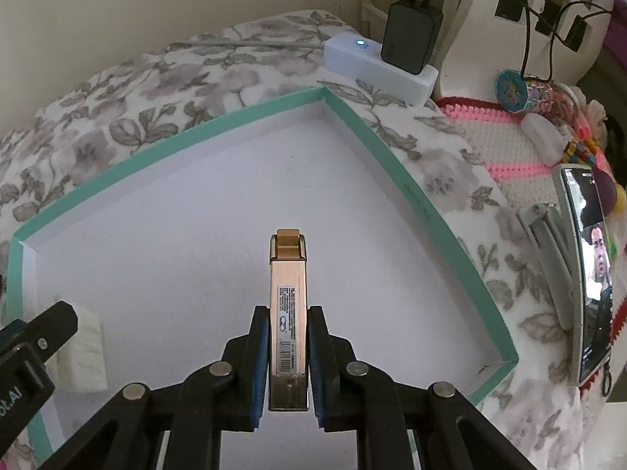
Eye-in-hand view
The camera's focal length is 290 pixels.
If this shot were printed on clear film and looked at from the front, would the gold lighter at (288, 305) appear on the right or left of the black adapter at (412, 29)?
Options: right | left
Answer:
left
Does the white charger at (352, 56) fail to be farther from the lens than the gold lighter at (288, 305)?
Options: yes | no
Answer:
no
For an observer way out past the gold lighter at (288, 305) and the white charger at (352, 56), facing the camera, which would be the foreground object, the gold lighter at (288, 305) or the white charger at (352, 56)?
Options: the white charger | the gold lighter
Answer:
the white charger
If the gold lighter at (288, 305) is tapped gently on its right side as the camera sees it, so it shifts a bit, are the black adapter at (412, 29) and the gold lighter at (288, 305) closer together or further apart afterwards?
Options: closer together | further apart
Answer:
further apart
